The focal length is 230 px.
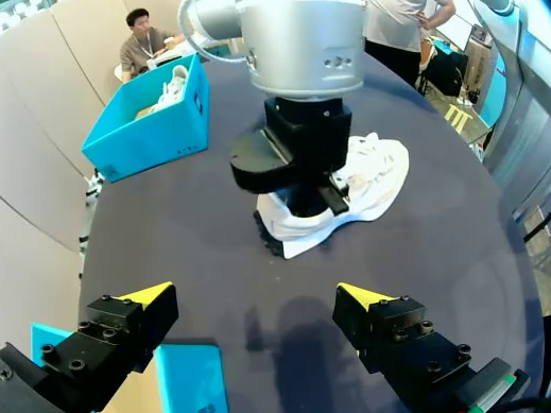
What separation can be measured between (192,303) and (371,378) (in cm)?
28.8

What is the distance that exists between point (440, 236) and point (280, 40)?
37.2 cm

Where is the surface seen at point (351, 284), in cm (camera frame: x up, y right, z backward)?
(-11.1, 11.1, -29.7)

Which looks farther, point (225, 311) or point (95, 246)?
point (95, 246)

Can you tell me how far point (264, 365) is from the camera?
0.819 ft

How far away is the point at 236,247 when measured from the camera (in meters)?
0.352

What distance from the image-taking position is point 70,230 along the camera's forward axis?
1144 mm

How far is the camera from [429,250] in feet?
0.984

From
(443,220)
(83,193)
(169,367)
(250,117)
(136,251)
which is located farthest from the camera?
(83,193)

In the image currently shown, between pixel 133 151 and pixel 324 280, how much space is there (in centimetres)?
48.0

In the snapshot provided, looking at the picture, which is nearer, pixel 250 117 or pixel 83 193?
pixel 250 117

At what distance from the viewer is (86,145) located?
39.6 cm

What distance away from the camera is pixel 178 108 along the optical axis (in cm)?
38.5

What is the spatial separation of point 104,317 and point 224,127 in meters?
0.531

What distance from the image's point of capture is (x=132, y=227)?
15.83 inches

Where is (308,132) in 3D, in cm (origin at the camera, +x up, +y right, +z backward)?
(6.1, 2.8, -17.7)

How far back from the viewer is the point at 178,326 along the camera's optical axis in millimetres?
289

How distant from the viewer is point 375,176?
0.936 ft

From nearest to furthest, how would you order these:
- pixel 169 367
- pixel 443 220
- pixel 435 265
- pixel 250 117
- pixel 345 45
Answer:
1. pixel 345 45
2. pixel 169 367
3. pixel 435 265
4. pixel 443 220
5. pixel 250 117

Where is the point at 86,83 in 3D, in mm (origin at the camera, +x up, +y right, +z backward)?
(1256, -1883, -1399)

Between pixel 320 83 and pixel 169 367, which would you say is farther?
pixel 169 367

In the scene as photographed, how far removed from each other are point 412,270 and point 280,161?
0.266m

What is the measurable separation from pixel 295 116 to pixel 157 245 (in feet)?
1.118
